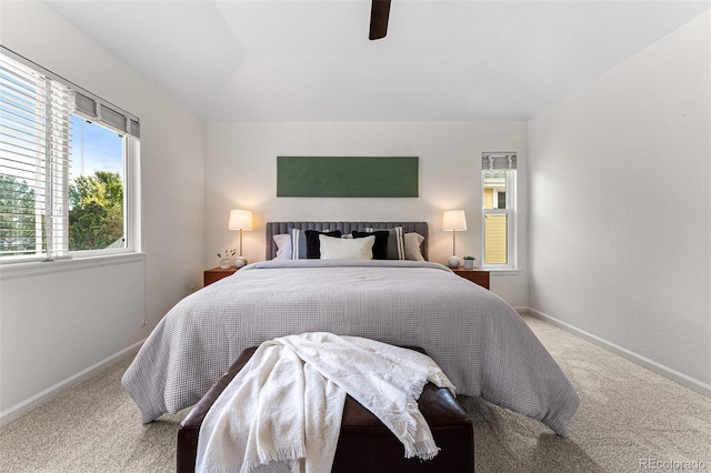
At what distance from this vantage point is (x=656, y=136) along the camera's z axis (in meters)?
2.14

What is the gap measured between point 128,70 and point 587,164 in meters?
4.03

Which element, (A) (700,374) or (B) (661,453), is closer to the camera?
(B) (661,453)

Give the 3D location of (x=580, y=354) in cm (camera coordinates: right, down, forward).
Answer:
(181, 95, 243)

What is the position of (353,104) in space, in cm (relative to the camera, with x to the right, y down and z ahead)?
(-2, -145, 331)

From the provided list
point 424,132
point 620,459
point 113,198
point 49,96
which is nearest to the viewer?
point 620,459

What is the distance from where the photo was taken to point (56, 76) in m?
1.85

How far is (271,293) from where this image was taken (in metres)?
1.52

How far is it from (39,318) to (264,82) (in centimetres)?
256

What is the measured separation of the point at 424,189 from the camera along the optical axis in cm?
368

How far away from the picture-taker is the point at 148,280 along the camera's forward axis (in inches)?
104

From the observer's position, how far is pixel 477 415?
163cm

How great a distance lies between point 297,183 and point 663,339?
3497 mm

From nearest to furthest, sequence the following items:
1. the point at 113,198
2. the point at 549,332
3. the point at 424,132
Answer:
the point at 113,198 → the point at 549,332 → the point at 424,132

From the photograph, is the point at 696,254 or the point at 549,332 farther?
the point at 549,332

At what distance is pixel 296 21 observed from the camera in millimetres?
2354

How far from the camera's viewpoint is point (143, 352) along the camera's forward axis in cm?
144

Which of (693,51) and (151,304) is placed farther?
(151,304)

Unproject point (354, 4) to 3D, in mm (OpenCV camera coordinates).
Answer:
(-4, -1707, 2223)

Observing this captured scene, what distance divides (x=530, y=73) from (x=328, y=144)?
7.18 ft

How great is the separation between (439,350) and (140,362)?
1416 millimetres

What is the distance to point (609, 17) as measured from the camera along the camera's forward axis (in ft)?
7.07

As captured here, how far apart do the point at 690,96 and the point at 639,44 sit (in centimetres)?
58
